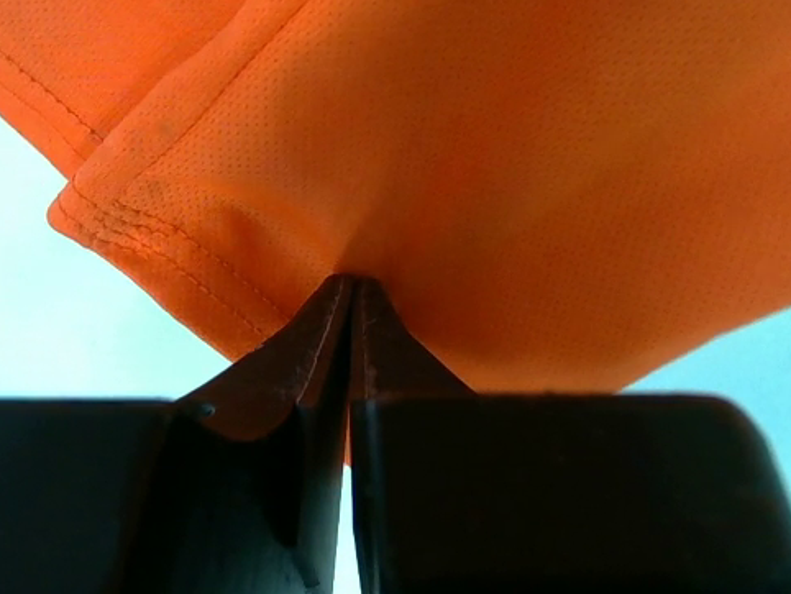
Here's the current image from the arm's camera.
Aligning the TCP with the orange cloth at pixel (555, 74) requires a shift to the right.
